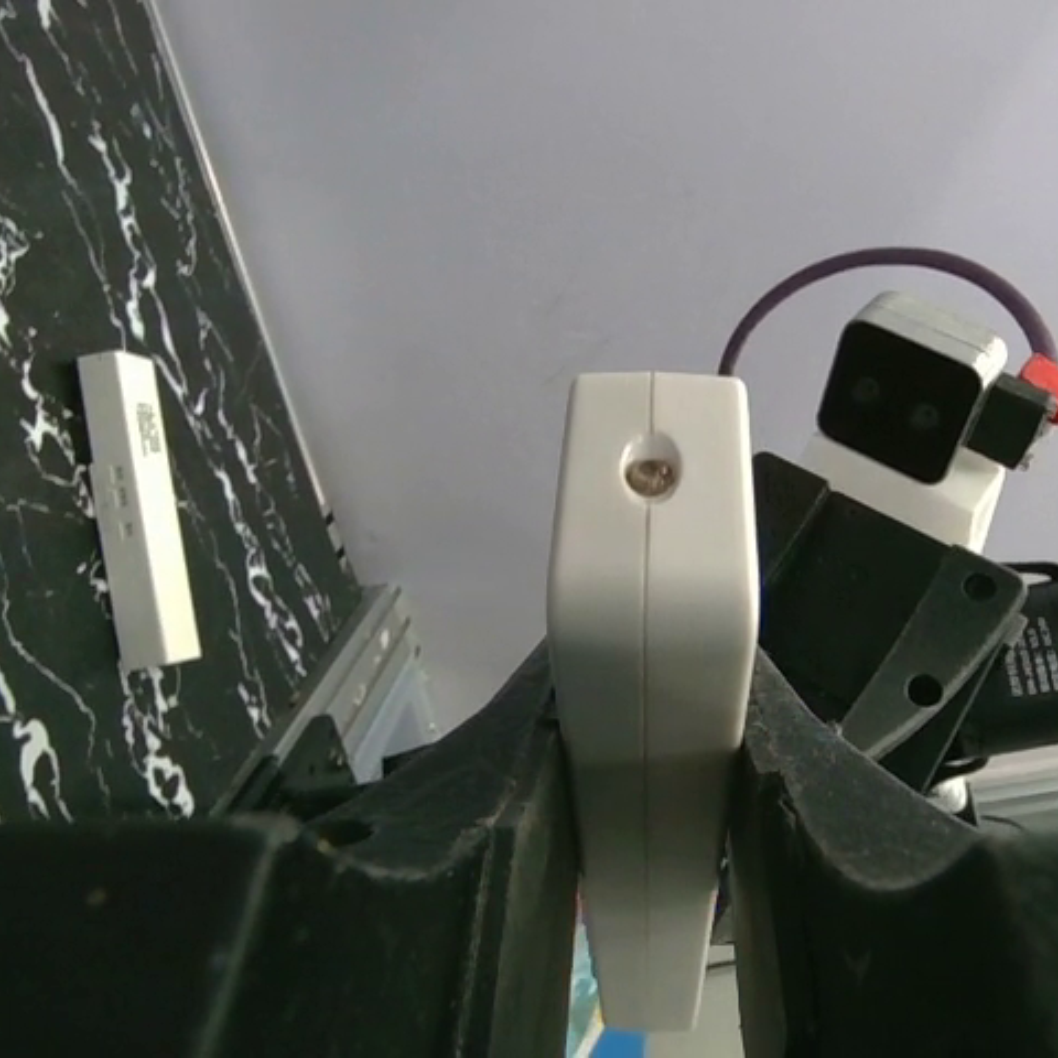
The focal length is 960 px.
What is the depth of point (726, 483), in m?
0.097
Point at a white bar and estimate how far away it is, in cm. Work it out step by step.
Location: (137, 508)
Edge pixels: (110, 350), (162, 666)
Size in the image = sqrt((162 - 110)**2 + (666 - 350)**2) = 320 px
True size ~ 15.1 cm
Distance from the camera = focal length * true size / size in the image = 960 * 15.1 / 320 = 45.3 cm
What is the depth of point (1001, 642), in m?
0.244
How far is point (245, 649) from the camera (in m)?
0.561
